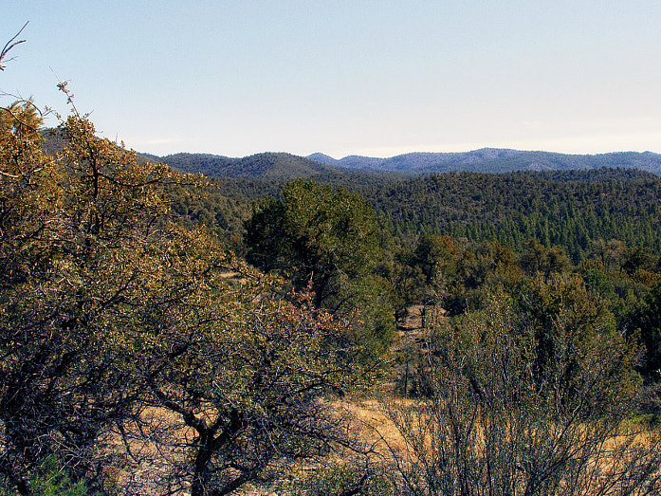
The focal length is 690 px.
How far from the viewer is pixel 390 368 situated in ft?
31.3

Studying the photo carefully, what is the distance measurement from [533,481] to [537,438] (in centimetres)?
35

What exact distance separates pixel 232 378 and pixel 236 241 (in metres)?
27.3

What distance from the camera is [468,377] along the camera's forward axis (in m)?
6.35

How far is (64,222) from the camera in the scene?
24.6 ft

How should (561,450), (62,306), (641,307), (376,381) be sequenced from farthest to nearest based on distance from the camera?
1. (641,307)
2. (376,381)
3. (62,306)
4. (561,450)

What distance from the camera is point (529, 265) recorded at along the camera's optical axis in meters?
46.8

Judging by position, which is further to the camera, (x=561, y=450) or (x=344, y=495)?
(x=344, y=495)

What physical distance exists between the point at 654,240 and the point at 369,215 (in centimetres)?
5215

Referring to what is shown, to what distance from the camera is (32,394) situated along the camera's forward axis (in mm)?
6958

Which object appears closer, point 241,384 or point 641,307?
point 241,384

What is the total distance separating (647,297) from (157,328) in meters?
25.9

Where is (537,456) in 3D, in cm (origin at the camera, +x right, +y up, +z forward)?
(170, -171, 552)

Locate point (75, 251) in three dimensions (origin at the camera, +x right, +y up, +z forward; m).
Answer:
(-2.70, -0.05, 7.50)

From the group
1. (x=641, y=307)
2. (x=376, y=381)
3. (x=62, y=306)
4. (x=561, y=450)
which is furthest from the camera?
(x=641, y=307)

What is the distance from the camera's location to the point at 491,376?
233 inches

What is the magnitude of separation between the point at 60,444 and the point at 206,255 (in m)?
2.62

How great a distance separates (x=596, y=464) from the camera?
564cm

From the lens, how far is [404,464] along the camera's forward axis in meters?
6.95

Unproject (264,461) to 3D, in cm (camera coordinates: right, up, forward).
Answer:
(-72, -239, 771)

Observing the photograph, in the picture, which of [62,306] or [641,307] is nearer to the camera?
[62,306]

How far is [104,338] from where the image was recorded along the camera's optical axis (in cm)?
690

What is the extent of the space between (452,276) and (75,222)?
32838 mm
